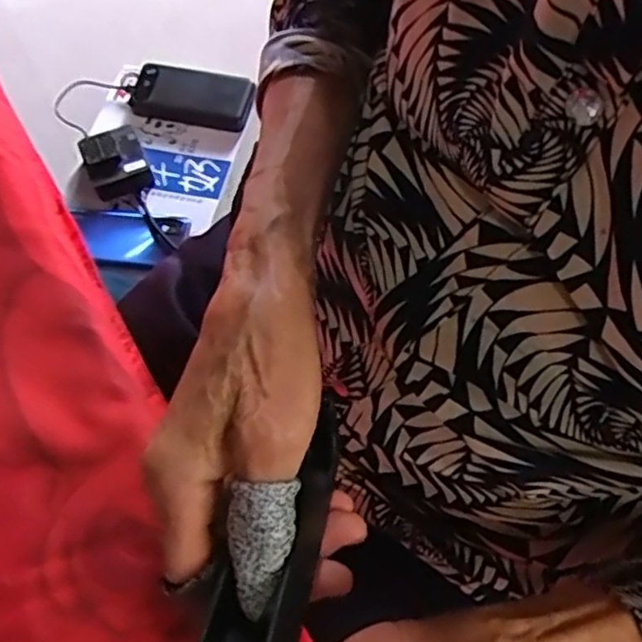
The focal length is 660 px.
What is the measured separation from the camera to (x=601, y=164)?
197 mm

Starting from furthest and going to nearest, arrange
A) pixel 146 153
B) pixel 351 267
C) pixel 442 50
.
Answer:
pixel 146 153 > pixel 351 267 > pixel 442 50

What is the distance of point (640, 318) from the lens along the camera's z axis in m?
0.209

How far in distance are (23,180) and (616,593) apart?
34.6 cm

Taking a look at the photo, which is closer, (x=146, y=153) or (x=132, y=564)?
(x=132, y=564)

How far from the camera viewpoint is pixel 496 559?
328mm

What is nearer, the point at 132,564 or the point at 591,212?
the point at 591,212

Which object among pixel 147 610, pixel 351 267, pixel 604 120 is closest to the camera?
pixel 604 120

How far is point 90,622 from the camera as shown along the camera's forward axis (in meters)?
0.275

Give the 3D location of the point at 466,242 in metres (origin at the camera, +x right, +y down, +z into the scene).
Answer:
(0.059, -0.032, 0.260)

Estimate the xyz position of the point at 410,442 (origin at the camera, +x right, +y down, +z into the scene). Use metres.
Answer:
(0.042, 0.056, 0.308)

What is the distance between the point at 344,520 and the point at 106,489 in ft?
0.349

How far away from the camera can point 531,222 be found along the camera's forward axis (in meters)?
0.220

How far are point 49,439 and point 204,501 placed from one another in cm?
11.8

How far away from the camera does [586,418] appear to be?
0.837ft

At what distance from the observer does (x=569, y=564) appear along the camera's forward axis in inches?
12.44

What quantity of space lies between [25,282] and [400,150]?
7.60 inches

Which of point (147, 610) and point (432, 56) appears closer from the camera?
point (432, 56)

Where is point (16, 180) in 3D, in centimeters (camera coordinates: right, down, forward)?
(-16.5, -7.7, 36.3)

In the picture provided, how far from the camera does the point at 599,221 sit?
0.691ft

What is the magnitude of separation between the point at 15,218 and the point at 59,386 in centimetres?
9.9

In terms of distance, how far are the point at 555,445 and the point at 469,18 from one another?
6.77 inches

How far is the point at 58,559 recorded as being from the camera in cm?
28.5
